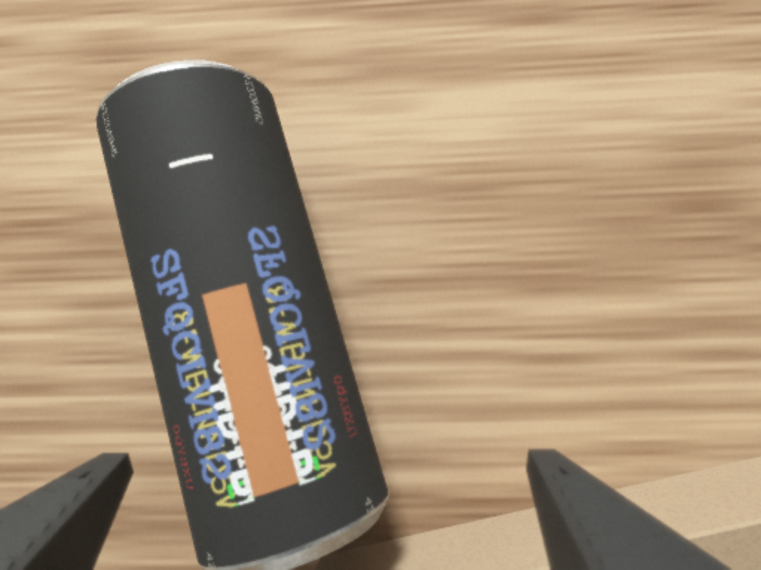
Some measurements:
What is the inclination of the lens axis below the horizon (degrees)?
81

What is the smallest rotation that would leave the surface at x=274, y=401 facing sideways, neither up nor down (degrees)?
69

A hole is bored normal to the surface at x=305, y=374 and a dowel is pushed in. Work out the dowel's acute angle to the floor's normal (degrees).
41

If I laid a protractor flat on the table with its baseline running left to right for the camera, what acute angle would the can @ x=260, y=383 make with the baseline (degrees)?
73

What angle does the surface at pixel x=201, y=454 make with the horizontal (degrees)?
25

